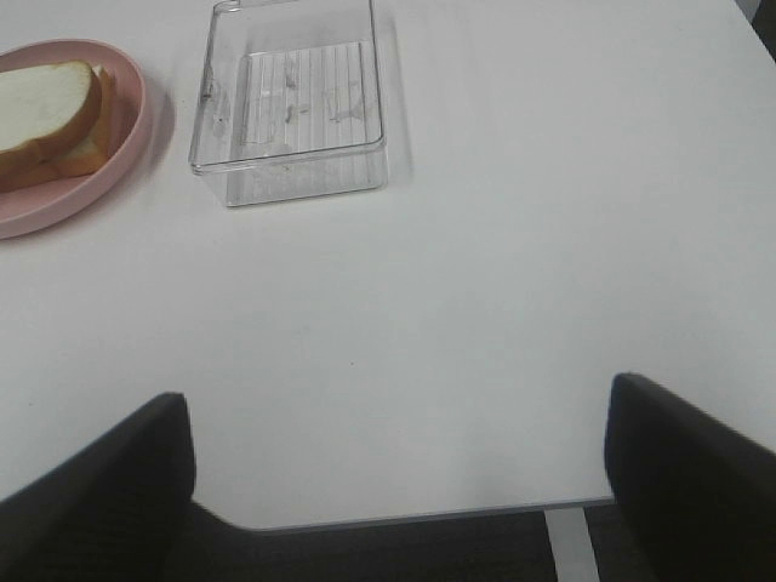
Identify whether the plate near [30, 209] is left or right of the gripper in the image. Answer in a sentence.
For alignment with the plate near [30, 209], the direction of travel is left.
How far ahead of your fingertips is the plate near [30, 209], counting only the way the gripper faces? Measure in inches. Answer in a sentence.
Along the gripper's pointing direction, the plate near [30, 209] lies ahead of the fingertips by 13.8 in.
